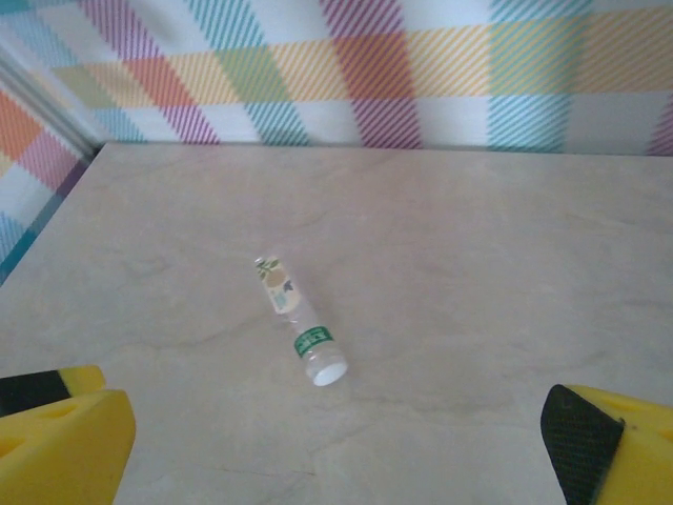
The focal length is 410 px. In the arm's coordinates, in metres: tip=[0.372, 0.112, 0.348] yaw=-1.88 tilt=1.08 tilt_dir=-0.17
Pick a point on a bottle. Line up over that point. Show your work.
Bottle: pixel (301, 321)
Where the gripper would land: (433, 503)
Offset right in the image ≈ -0.110 m
Offset up in the image ≈ 0.164 m
Image right, in the arm's axes = (cos(yaw), sin(yaw)) = (cos(-1.88), sin(-1.88)) = (-0.304, -0.953)
Image up, in the arm's axes = (-sin(yaw), cos(yaw)) = (0.953, -0.304)
Move = offset right * image right + offset up * image up = -0.110 * (-0.304, -0.953) + 0.164 * (0.953, -0.304) = (0.190, 0.055) m
Goal = tip + move = (0.372, 0.112) + (0.190, 0.055) = (0.562, 0.167) m
Distance to move = sqrt(0.190^2 + 0.055^2) = 0.198 m
Lined up before moving (within 0.02 m)? 0.198 >= 0.02, so no
